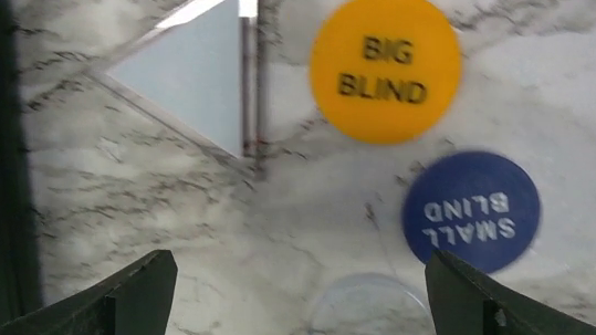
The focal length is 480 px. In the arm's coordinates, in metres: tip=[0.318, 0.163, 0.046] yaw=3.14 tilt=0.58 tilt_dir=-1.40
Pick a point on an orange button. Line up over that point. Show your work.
Orange button: pixel (386, 58)
Where the gripper would land: (315, 224)
Gap right in the picture ≈ 0.025 m
Gap up in the picture ≈ 0.059 m
Picture right, in the arm's axes = (cos(yaw), sin(yaw)) = (cos(3.14), sin(3.14)) = (-1.000, 0.002)
Picture up, in the arm's axes = (-sin(yaw), cos(yaw)) = (-0.002, -1.000)
Move = gap right × picture right + gap up × picture up = 0.025 × (-1.000, 0.002) + 0.059 × (-0.002, -1.000) = (-0.025, -0.059) m
New position = tip + move = (0.318, 0.163) + (-0.025, -0.059) = (0.293, 0.104) m
Length of the move = √((-0.025)² + (-0.059)²) = 0.064 m
Lined up before the move (within 0.02 m)? 0.064 ≥ 0.02, so no
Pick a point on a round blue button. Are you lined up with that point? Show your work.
Round blue button: pixel (470, 213)
Where the gripper would land: (315, 224)
Gap right in the picture ≈ 0.055 m
Gap up in the picture ≈ 0.006 m
Picture right, in the arm's axes = (cos(yaw), sin(yaw)) = (cos(3.14), sin(3.14)) = (-1.000, 0.002)
Picture up, in the arm's axes = (-sin(yaw), cos(yaw)) = (-0.002, -1.000)
Move = gap right × picture right + gap up × picture up = 0.055 × (-1.000, 0.002) + 0.006 × (-0.002, -1.000) = (-0.055, -0.006) m
New position = tip + move = (0.318, 0.163) + (-0.055, -0.006) = (0.263, 0.157) m
Length of the move = √((-0.055)² + (-0.006)²) = 0.055 m
Lined up (within 0.02 m)? 0.055 ≥ 0.02, so no
